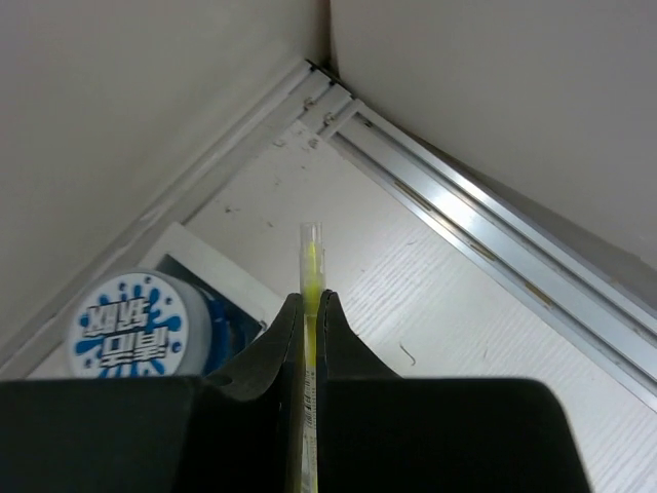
Please report the distance between the lens and point (500, 198). (in centimetres) Tell me briefly.
=> 36.7 centimeters or so.
Any idea how far point (33, 375) is from point (500, 198), in centimetres? Tell me briefly.
=> ~45.5 centimeters
Which has more distance from the camera: point (79, 184) or point (229, 314)? Tell me briefly.
=> Farther: point (79, 184)
What's the spatial distance between point (493, 203) and point (20, 376), in centimetres? Tell me briefly.
=> About 45.9 centimeters apart.
What's the z-distance of point (493, 203) from the camera, in centimetres? Tell me briefly.
=> I'd estimate 36.1 centimeters.
Depth estimate for point (33, 375), please. (in centimetres) Tell me briefly.
=> The camera is 36.7 centimeters from point (33, 375).
What distance is point (20, 376) from the camera at, in centimetres? Tell me briefly.
=> The depth is 36.9 centimeters.
Estimate depth: point (248, 53). (in centimetres) Tell me briefly.
=> It's roughly 36.6 centimeters from the lens.
